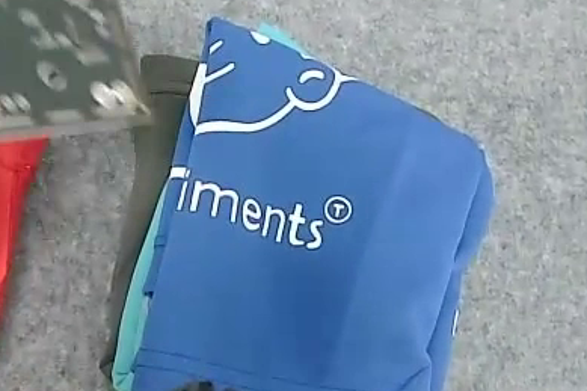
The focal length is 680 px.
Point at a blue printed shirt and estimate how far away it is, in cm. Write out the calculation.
Position in the image: (314, 260)
Edge pixels: (161, 201), (461, 288)
Apparent size = sqrt((461 - 161)**2 + (288 - 201)**2) = 312 px
Physical size ~ 13.9 cm
Distance = focal length * physical size / apparent size = 680 * 13.9 / 312 = 30.3 cm
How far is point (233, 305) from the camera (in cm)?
28.0
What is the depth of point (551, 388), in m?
0.399
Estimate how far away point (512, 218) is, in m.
0.412
